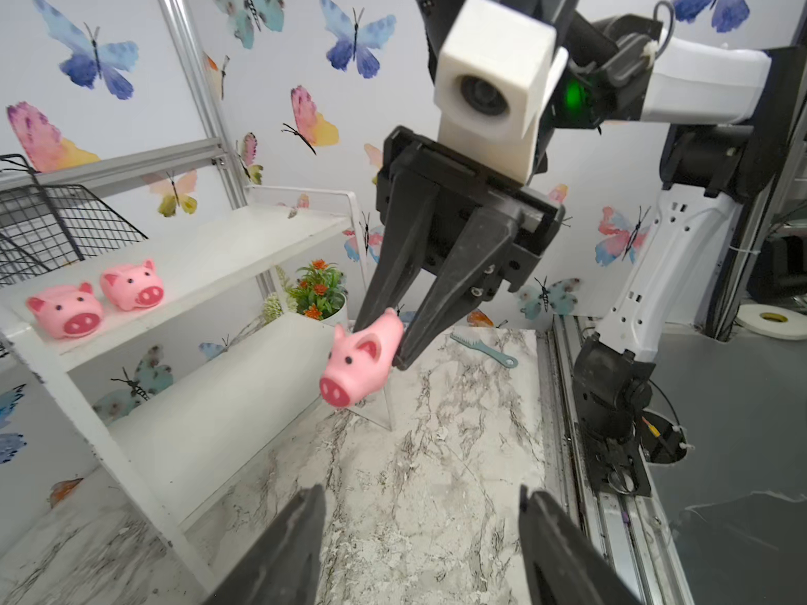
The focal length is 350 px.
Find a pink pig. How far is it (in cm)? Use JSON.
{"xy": [358, 359], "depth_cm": 13.7}
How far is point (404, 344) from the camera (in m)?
0.15
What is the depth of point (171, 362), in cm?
68.9
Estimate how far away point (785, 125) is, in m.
0.33
